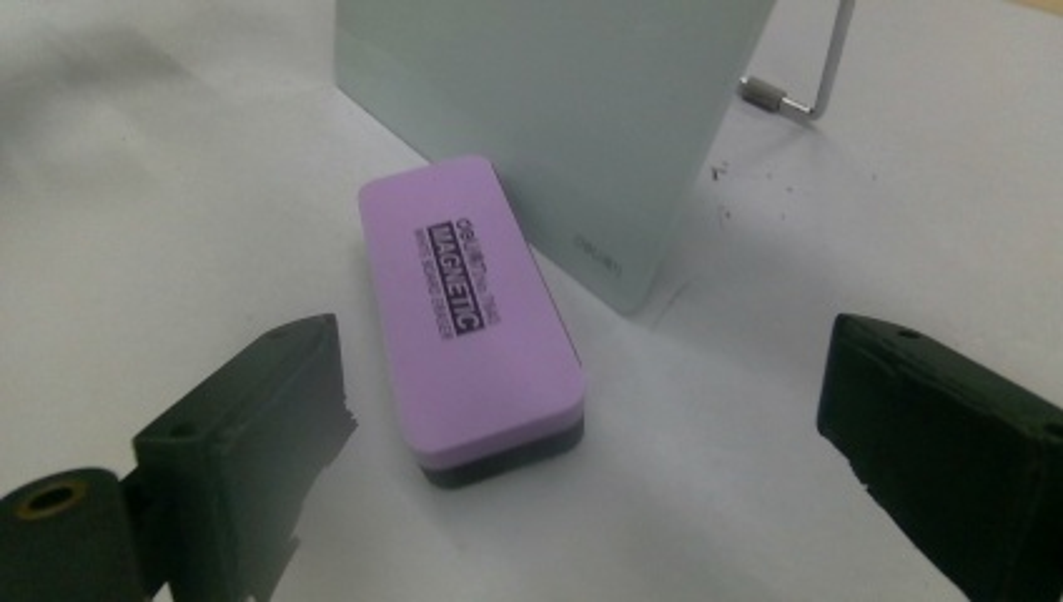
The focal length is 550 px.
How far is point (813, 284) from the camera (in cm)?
19.4
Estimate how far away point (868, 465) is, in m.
0.082
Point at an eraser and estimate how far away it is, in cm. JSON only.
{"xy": [490, 385], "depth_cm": 14.5}
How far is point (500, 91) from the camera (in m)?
0.201
